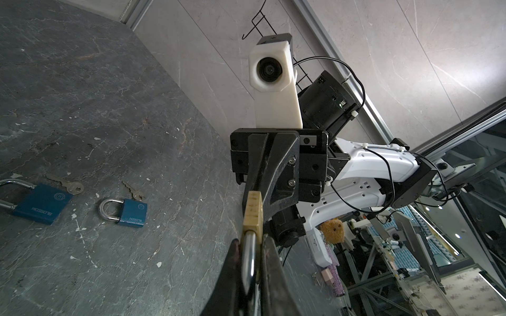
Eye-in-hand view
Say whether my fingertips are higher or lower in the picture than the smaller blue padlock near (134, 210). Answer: lower
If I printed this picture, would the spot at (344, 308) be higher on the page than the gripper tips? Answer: no
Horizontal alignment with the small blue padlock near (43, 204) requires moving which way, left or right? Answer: left
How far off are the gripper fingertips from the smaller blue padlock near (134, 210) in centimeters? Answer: 26.4 centimetres
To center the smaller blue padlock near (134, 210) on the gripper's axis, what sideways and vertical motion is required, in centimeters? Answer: 18.3 centimetres left; 11.6 centimetres down
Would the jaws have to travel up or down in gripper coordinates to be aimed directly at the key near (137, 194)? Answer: down
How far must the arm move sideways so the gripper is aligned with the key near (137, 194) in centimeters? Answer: 19.8 centimetres left
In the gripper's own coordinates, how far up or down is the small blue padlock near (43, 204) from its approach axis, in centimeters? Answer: 5.7 centimetres down
